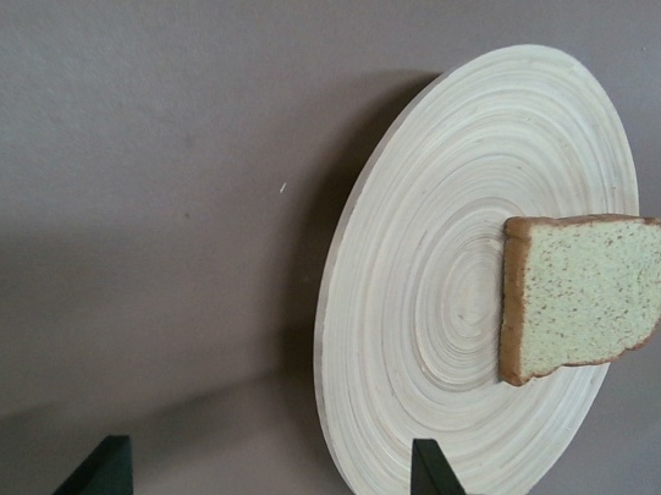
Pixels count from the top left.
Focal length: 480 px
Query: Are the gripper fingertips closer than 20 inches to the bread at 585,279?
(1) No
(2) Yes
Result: 2
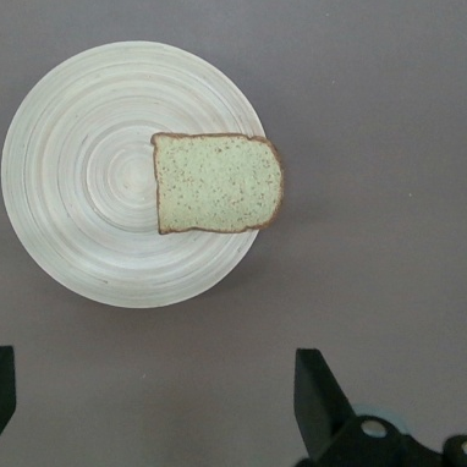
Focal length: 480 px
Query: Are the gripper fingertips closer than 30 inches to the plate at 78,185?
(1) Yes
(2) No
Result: 1
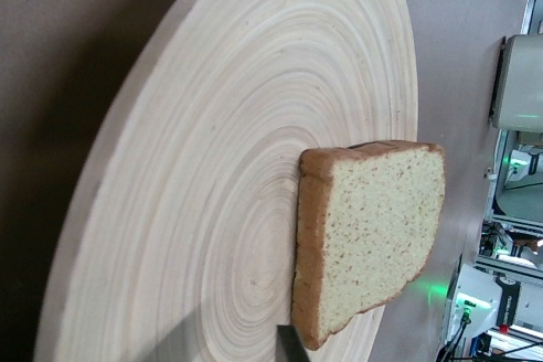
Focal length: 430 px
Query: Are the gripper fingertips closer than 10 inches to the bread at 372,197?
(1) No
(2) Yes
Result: 2
